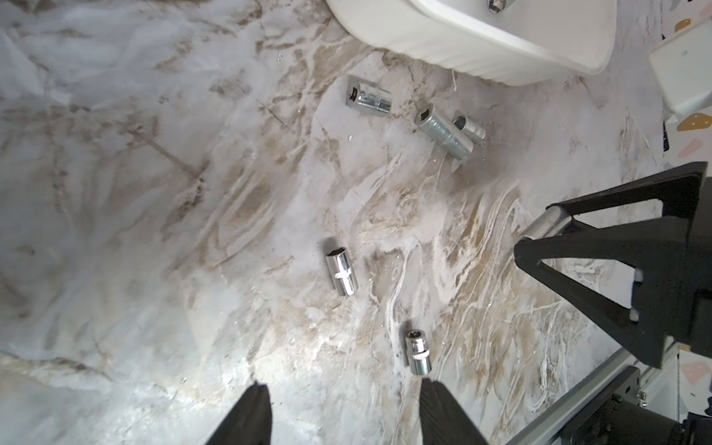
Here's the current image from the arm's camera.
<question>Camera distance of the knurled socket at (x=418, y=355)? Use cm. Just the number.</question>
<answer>22.2</answer>
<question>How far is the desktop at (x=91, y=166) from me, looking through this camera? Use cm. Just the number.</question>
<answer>13.2</answer>
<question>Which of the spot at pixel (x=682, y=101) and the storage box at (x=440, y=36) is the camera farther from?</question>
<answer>storage box at (x=440, y=36)</answer>
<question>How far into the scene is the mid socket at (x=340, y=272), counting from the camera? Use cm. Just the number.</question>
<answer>18.8</answer>
